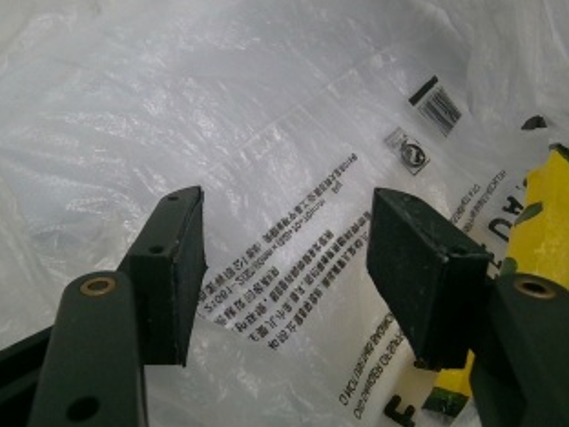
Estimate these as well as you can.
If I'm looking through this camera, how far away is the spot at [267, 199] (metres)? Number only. 0.147
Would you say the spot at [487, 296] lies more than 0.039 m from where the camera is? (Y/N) Y.
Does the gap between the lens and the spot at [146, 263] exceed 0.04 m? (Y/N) Y.
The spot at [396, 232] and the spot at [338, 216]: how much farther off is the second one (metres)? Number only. 0.066
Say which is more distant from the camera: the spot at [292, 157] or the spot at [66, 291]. spot at [292, 157]
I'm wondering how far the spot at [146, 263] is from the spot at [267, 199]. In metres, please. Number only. 0.080
